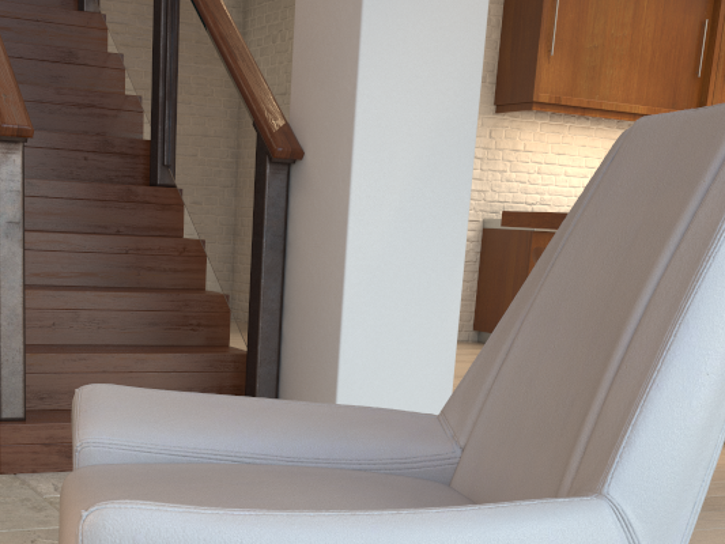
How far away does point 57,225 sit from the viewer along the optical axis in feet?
15.4

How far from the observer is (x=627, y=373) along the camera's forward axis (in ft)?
5.06

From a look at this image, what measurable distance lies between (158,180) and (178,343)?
827mm

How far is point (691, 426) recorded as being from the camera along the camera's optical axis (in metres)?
1.49

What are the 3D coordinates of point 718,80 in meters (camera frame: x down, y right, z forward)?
(-1.37, 2.66, 9.74)

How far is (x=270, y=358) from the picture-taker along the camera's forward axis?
4146 millimetres

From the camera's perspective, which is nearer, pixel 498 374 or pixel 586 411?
pixel 586 411

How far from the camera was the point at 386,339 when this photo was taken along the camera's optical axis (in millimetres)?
3905

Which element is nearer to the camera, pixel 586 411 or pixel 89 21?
pixel 586 411

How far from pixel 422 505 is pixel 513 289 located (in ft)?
23.9

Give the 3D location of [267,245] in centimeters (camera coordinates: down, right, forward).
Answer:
(-9, -32, 412)

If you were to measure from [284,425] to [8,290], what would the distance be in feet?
6.33

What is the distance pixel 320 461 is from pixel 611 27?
773 centimetres

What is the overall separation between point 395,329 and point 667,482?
2469 mm

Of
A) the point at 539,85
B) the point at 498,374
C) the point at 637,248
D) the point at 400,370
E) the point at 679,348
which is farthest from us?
the point at 539,85

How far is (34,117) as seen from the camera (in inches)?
203

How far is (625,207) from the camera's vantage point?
182 cm

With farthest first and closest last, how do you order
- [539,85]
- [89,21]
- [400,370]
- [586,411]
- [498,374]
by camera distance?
1. [539,85]
2. [89,21]
3. [400,370]
4. [498,374]
5. [586,411]

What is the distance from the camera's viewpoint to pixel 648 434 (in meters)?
1.46

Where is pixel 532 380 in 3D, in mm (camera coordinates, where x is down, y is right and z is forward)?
(163, 258, 1837)

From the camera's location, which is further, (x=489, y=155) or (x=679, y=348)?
(x=489, y=155)

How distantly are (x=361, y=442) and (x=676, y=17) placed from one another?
8186 millimetres

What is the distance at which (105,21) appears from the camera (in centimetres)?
566
